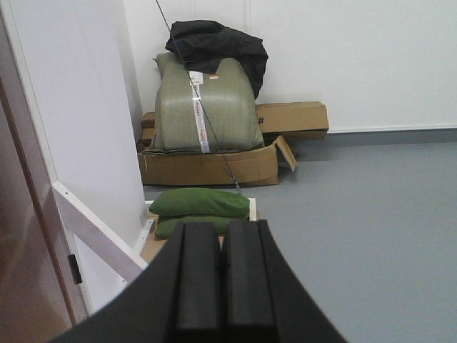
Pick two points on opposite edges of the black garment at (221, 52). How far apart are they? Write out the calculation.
Actual span ≈ 59.7 cm
Edges: (170, 32), (264, 70)
Span in pixels = √((264 − 170)² + (70 − 32)²) = 101 px
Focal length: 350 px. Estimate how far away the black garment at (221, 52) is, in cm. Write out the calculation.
Depth = focal length × actual span / span in pixels = 350 × 59.7 / 101 = 206.9 cm
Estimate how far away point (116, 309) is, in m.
0.076
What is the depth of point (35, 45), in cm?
87.4
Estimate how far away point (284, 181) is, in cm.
207.1
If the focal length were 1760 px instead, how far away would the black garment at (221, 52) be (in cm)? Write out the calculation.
Depth = focal length × actual span / span in pixels = 1760 × 59.7 / 101 = 1040.3 cm
